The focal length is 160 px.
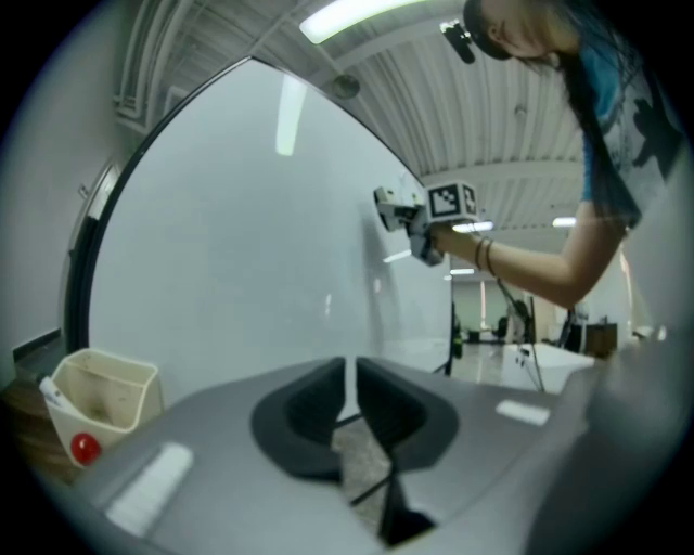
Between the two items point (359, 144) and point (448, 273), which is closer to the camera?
point (359, 144)

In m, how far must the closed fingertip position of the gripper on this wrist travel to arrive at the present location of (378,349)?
0.29

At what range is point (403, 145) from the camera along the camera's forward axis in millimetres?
1523

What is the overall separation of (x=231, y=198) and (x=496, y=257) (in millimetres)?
444

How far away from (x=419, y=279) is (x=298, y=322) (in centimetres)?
44.4

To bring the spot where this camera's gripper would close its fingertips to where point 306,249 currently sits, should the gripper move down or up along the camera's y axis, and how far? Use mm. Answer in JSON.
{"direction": "up", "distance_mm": 101}

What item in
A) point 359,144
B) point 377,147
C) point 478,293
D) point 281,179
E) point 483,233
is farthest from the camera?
point 478,293

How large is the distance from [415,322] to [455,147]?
2127 millimetres

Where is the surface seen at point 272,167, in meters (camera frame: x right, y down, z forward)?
(-0.136, -0.196, 0.244)

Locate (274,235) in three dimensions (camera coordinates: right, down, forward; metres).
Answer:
(-0.118, -0.066, 0.242)

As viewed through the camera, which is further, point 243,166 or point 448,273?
point 448,273

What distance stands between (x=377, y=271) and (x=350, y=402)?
30.5 cm

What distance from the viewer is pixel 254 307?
0.21m

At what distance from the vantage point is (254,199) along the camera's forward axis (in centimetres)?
22.3

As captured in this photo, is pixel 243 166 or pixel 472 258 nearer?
pixel 243 166

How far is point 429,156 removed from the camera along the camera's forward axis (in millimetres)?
1601

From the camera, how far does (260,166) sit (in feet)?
0.75

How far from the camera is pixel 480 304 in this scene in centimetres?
391.4

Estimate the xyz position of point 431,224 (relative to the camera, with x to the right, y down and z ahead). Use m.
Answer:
(0.161, -0.103, 0.294)

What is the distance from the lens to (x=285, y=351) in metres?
0.23

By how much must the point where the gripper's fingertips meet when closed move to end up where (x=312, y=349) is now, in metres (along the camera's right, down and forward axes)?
(-0.070, 0.071, 0.153)

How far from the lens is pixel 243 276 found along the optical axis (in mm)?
207

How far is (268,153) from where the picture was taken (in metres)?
0.24

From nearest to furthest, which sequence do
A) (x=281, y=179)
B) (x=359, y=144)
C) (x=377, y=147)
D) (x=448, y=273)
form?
1. (x=281, y=179)
2. (x=359, y=144)
3. (x=377, y=147)
4. (x=448, y=273)

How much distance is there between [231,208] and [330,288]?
0.21m

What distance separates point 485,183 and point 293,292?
287.6 centimetres

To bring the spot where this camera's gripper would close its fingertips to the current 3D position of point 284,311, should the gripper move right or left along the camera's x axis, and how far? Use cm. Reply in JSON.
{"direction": "left", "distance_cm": 10.8}
